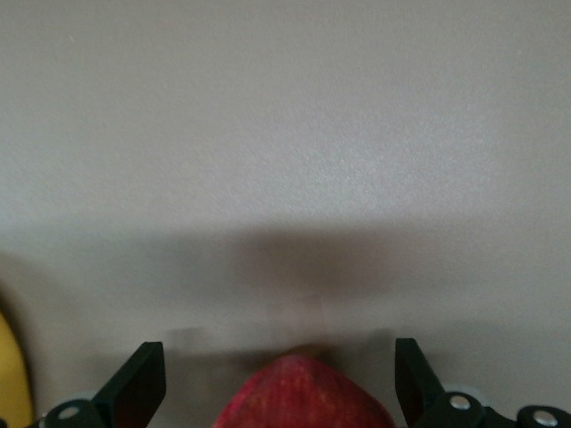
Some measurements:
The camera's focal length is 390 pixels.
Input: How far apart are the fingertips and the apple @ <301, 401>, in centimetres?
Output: 3.7 cm
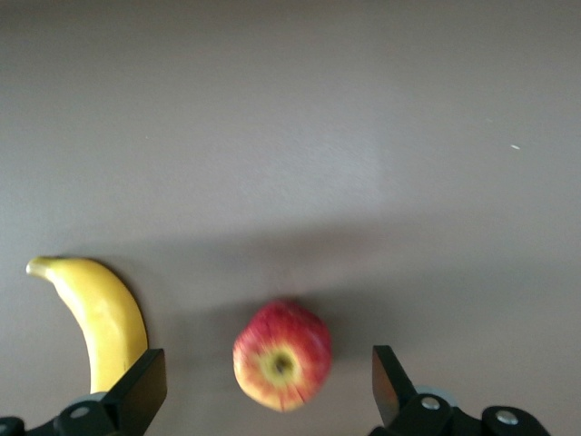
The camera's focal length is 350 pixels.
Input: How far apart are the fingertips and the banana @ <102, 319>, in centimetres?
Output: 17.0 cm
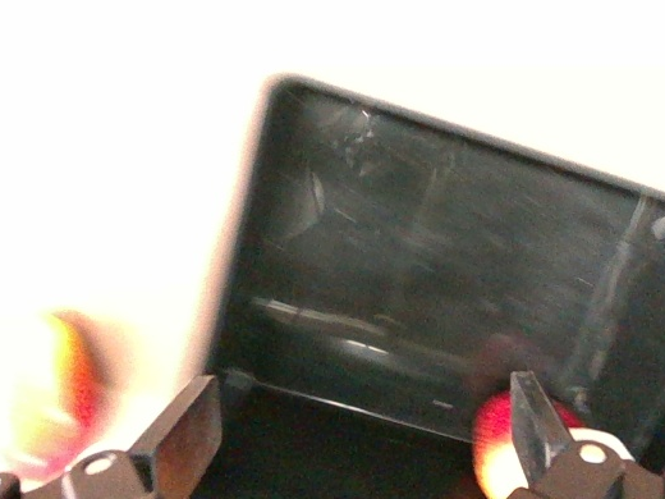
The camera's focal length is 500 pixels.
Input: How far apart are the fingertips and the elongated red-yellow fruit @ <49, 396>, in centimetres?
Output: 28.3 cm
